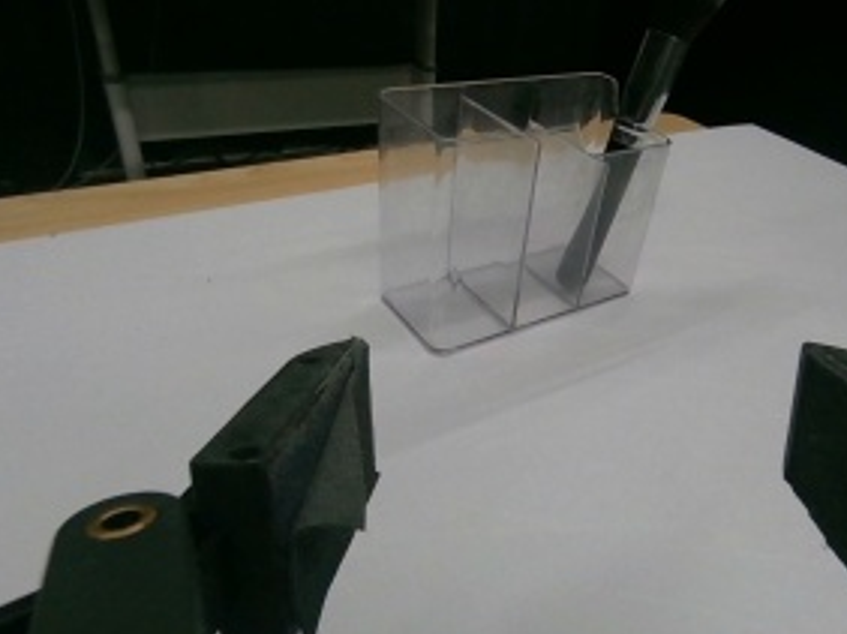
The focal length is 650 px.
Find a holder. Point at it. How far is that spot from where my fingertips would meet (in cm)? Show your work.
Where the fingertips would meet: at (572, 398), depth ≈ 11.4 cm
Holder: at (518, 196), depth ≈ 27.0 cm
Forward = object depth - fingertip depth = 27.0 - 11.4 = 15.6 cm
Right of the fingertips ≈ -0.9 cm
Down from the fingertips ≈ -7.3 cm
Distance = sqrt(forward^2 + right^2 + down^2) = sqrt(15.6^2 + (-0.9)^2 + (-7.3)^2) = 17.2 cm
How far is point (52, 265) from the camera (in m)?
0.316
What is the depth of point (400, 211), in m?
0.282
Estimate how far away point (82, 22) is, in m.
1.282
